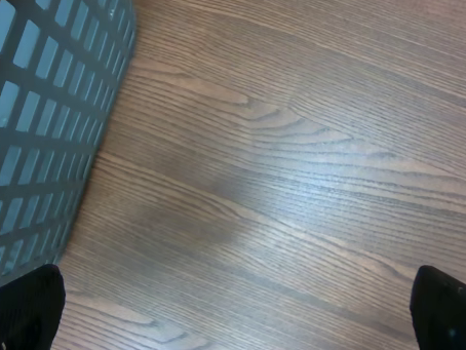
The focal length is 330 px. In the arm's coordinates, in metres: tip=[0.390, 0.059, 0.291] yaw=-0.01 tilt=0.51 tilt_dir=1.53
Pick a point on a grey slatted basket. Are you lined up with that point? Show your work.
Grey slatted basket: pixel (15, 71)
Where the gripper would land: (227, 208)
Gap right in the picture ≈ -0.120 m
Gap up in the picture ≈ 0.092 m
Picture right, in the arm's axes = (cos(yaw), sin(yaw)) = (cos(-0.01), sin(-0.01)) = (1.000, -0.010)
Picture up, in the arm's axes = (-sin(yaw), cos(yaw)) = (0.010, 1.000)
Move = gap right × picture right + gap up × picture up = -0.120 × (1.000, -0.010) + 0.092 × (0.010, 1.000) = (-0.119, 0.093) m
New position = tip + move = (0.390, 0.059) + (-0.119, 0.093) = (0.271, 0.152) m
Length of the move = √((-0.119)² + 0.093²) = 0.151 m
Lined up (within 0.02 m)? 0.151 ≥ 0.02, so no
